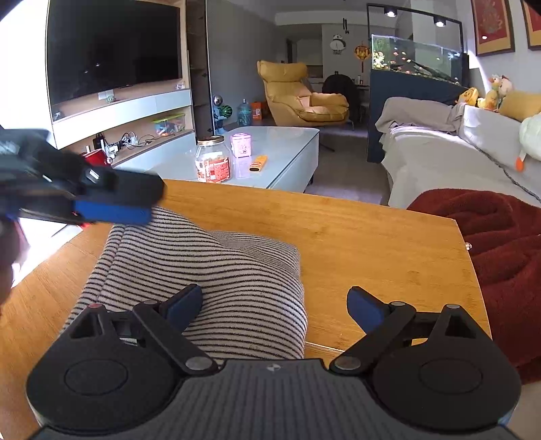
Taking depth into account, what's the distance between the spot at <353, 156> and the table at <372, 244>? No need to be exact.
90 inches
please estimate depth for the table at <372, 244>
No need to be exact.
12 inches
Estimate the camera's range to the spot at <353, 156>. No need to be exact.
92 inches
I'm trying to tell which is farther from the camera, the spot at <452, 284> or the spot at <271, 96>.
the spot at <271, 96>
